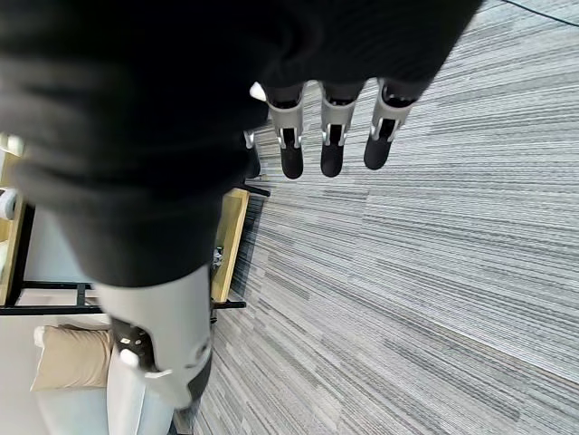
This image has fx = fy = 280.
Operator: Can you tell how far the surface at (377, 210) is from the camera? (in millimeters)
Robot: 793 mm.
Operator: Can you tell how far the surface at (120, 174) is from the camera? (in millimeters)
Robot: 43 mm.
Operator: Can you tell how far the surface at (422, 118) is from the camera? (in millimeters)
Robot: 727 mm.
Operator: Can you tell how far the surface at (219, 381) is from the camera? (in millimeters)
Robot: 1359 mm.
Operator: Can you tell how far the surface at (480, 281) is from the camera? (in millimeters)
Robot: 568 mm.
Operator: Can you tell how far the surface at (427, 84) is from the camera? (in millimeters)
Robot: 80 mm.
